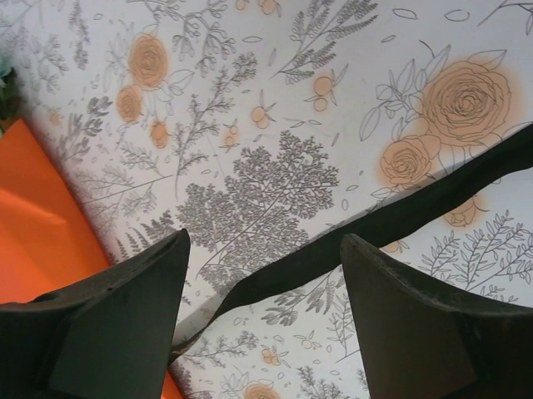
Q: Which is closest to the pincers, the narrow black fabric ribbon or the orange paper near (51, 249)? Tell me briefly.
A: The narrow black fabric ribbon is nearest.
